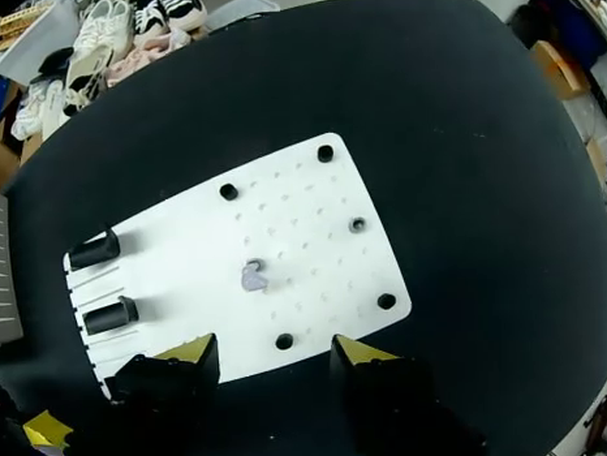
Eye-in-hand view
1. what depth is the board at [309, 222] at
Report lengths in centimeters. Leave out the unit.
21
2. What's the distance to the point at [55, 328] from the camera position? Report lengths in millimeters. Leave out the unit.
201
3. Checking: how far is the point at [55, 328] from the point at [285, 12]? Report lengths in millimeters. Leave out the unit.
462
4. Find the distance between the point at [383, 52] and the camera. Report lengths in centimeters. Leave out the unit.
24
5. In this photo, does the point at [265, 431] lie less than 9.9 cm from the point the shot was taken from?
No.
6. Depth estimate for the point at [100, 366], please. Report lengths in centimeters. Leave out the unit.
19
